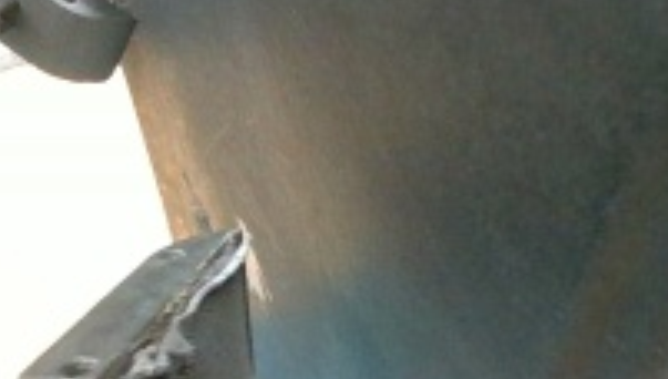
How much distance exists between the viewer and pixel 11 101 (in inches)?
16.16

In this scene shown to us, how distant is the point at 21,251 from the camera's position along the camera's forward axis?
0.343m

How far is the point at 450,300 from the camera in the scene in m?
0.072

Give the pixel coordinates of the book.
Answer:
(503, 157)

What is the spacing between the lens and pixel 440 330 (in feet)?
0.249

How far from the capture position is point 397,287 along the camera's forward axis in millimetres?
83

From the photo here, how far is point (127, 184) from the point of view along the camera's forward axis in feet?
1.186

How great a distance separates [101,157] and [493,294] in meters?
0.336

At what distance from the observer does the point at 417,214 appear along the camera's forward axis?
0.073m

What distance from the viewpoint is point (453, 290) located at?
7.1 cm

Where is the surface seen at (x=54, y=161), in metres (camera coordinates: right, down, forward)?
(-0.132, -0.013, 0.378)

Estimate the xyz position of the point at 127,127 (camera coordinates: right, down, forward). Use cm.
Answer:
(-10.1, -3.0, 38.7)

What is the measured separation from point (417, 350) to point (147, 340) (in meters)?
0.030
